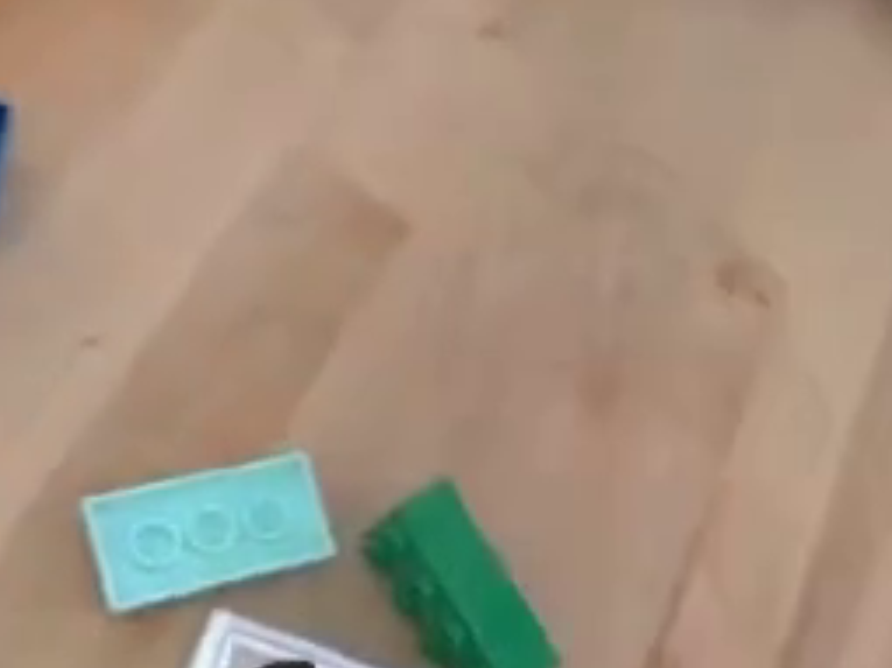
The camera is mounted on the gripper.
Question: Compared to the teal card, does the green brick at (456, 585) lie to the left or the right in this wrist-camera image?
Answer: right

Question: From what you can see, is the teal card narrow enough to fit between fingers opened to 2 centimetres? Reply YES or NO.
Answer: NO

